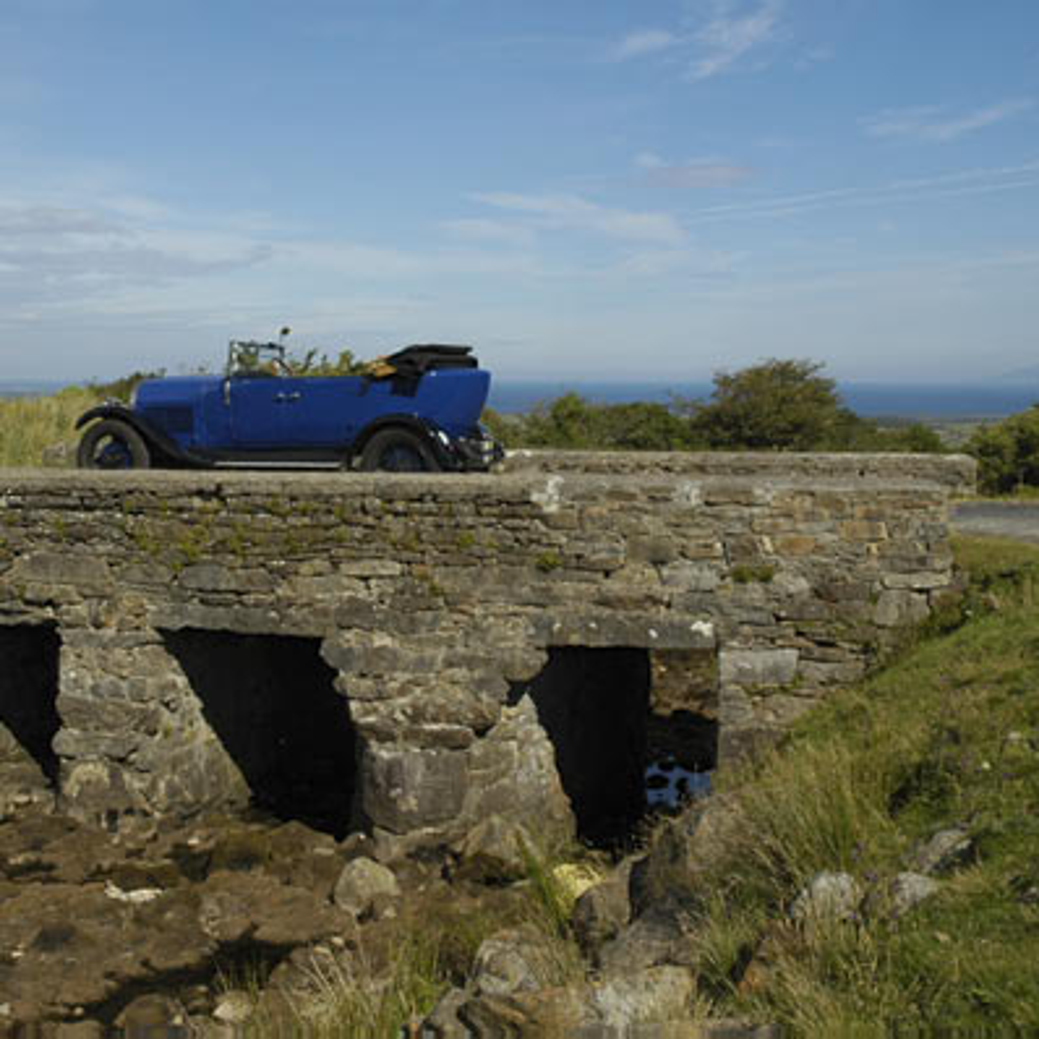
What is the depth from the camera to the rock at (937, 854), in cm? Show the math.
Opposite edges: (908, 864), (973, 838)
Real span parallel to the image plane ≈ 32.3 cm
Apparent span = √((973 − 908)² + (864 − 838)²) = 70 px
Focal length ≈ 1160 px
Depth = focal length × real span / apparent span = 1160 × 32.3 / 70 = 535.3 cm
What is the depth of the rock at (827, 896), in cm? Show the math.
Opposite edges: (795, 898), (862, 898)
Real span parallel to the image plane ≈ 29.0 cm
Apparent span = 862 − 795 = 67 px
Depth = focal length × real span / apparent span = 1160 × 29.0 / 67 = 502.1 cm
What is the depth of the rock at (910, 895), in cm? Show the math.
Opposite edges: (887, 910), (940, 880)
Real span parallel to the image plane ≈ 25.4 cm
Apparent span = √((940 − 887)² + (910 − 880)²) = 61 px
Depth = focal length × real span / apparent span = 1160 × 25.4 / 61 = 483.0 cm
